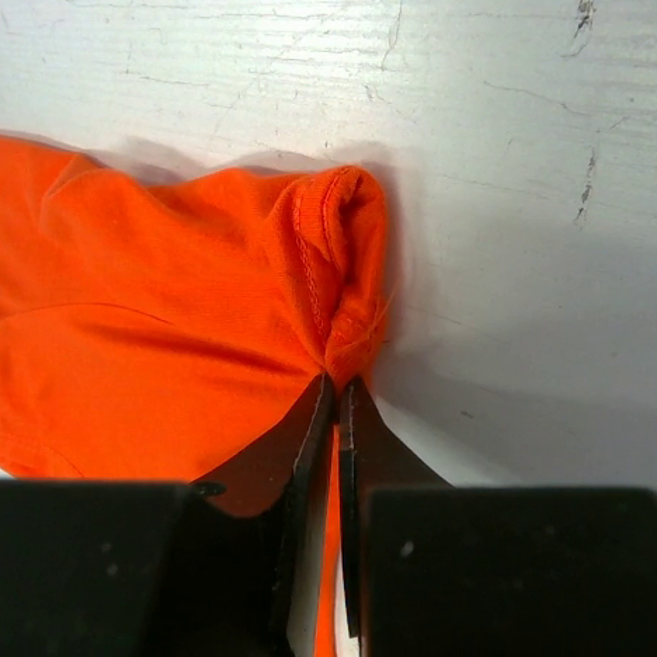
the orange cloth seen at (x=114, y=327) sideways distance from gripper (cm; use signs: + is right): -9.1
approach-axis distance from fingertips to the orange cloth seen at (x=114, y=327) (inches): 2.1
